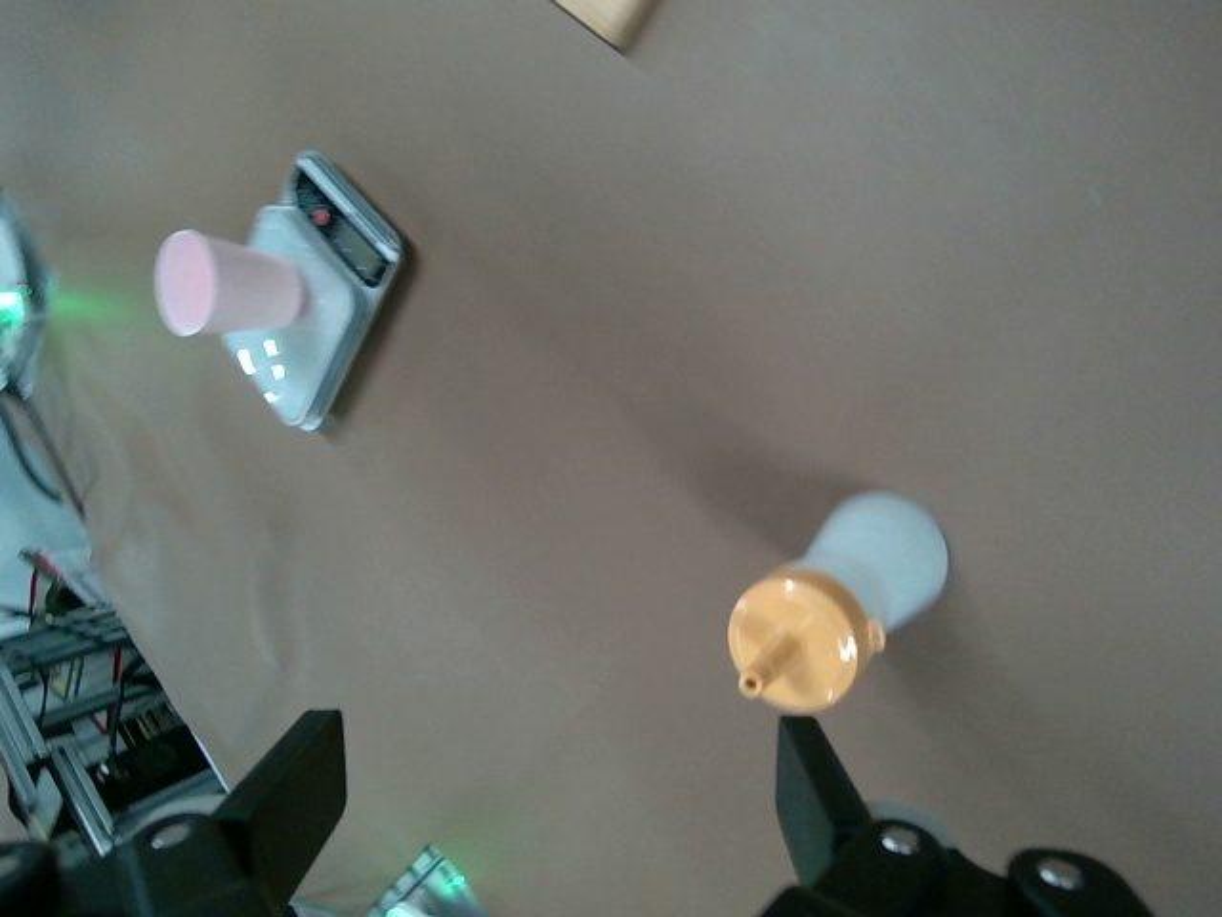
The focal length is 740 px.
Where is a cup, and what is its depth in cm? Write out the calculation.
Location: (230, 287)
Edges: (230, 243), (230, 331)
Span in the image = 331 − 243 = 88 px
Real span ≈ 6.5 cm
Depth = focal length × real span ÷ span in the image = 740 × 6.5 ÷ 88 = 54.7 cm
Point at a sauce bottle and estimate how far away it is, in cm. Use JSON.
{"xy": [848, 614], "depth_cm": 28.1}
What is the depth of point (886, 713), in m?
0.43
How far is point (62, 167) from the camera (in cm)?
88.0
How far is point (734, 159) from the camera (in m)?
0.44
